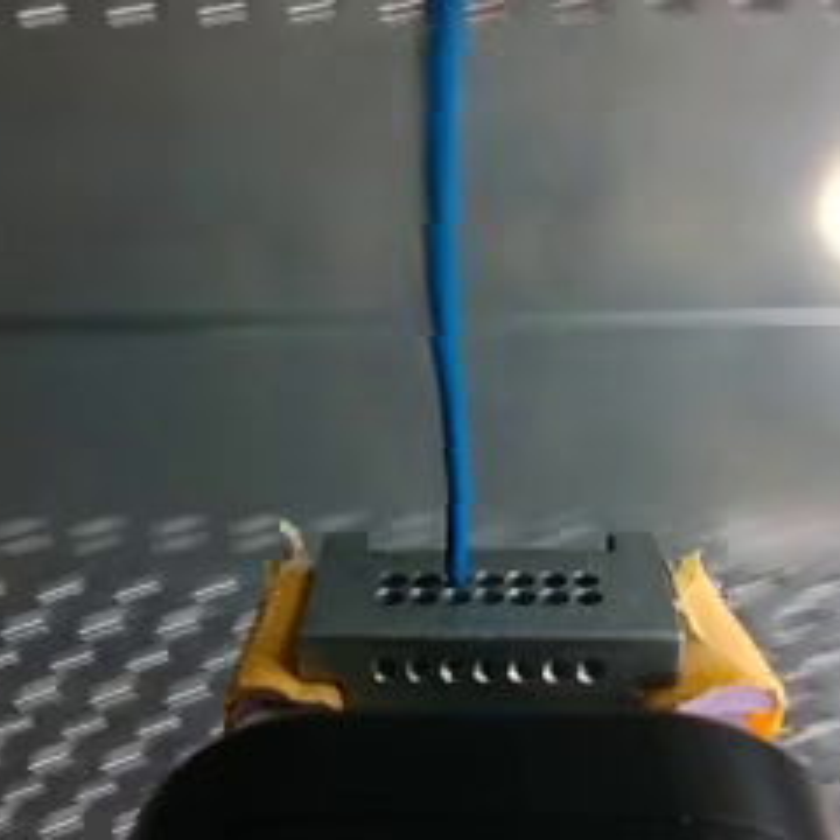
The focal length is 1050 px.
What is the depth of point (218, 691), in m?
0.281
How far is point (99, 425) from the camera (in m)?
0.261
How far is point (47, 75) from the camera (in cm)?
23.8
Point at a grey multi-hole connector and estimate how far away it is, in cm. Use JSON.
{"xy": [558, 638], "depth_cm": 11.1}
